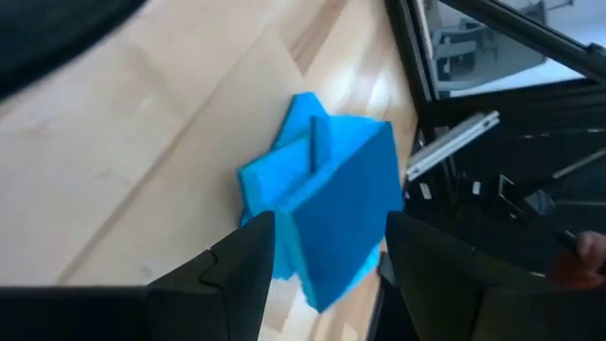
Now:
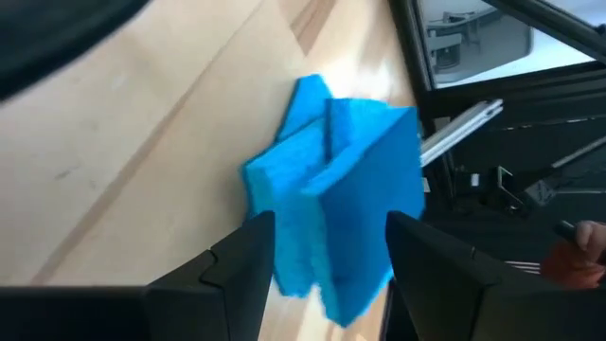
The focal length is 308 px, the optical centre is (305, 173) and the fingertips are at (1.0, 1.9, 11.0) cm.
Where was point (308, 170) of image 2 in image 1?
[295, 177]
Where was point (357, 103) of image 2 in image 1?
[339, 120]
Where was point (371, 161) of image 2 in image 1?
[347, 173]
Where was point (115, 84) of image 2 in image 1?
[141, 105]
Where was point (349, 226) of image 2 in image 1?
[327, 230]
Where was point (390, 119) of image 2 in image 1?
[367, 135]
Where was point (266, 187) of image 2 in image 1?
[258, 189]
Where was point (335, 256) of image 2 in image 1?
[313, 254]
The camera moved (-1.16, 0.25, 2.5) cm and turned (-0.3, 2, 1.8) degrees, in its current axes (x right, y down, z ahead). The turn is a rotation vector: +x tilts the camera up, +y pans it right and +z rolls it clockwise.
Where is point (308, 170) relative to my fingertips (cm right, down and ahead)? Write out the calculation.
Match in image 1: (295, 177)
Lens distortion: small
With the camera's turn undone = (295, 177) rotated by (0.3, -2, -1.8) degrees = (284, 176)
Parallax in x = 284 - 308 = -24 px
Pixels from centre = 284 - 305 = -21 px
Depth = (focal length * move right - pixels from centre * move ahead) / parallax = (308 * (-1.16) - (-21) * 2.5) / (-24) = (-357.28 - (-52.5)) / (-24) = -304.78 / (-24) = 12.7 cm
Right of the camera = (x - centre x) * depth / focal length = (308 - 305) * 12.7 / 308 = 0.1 cm
Down from the camera = (y - centre y) * depth / focal length = (170 - 173) * 12.7 / 308 = -0.1 cm
Offset = (right, down, depth) - fingertips = (0.1, -0.1, 12.7) - (1.0, 1.9, 11.0) = (-0.9, -2.0, 1.7) cm
Between the fingers? no
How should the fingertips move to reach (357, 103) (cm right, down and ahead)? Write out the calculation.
Match in image 1: (339, 120)
Lens distortion: small
With the camera's turn undone = (339, 120) rotated by (0.3, -2, -1.8) degrees = (326, 118)
Parallax in x = 326 - 357 = -31 px
Pixels from centre = 326 - 305 = 21 px
Depth = (focal length * move right - pixels from centre * move ahead) / parallax = (308 * (-1.16) - 21 * 2.5) / (-31) = (-357.28 - 52.5) / (-31) = -409.78 / (-31) = 13.2 cm
Right of the camera = (x - centre x) * depth / focal length = (357 - 305) * 13.2 / 308 = 2.2 cm
Down from the camera = (y - centre y) * depth / focal length = (103 - 173) * 13.2 / 308 = -3.0 cm
Offset = (right, down, depth) - fingertips = (2.2, -3.0, 13.2) - (1.0, 1.9, 11.0) = (1.2, -4.9, 2.2) cm
Between the fingers? no
